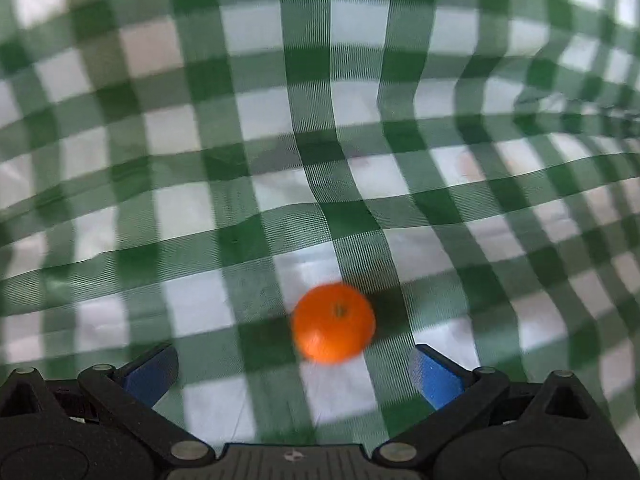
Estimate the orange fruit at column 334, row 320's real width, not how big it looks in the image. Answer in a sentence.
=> The real width of the orange fruit at column 334, row 320 is roughly 4.0 cm.
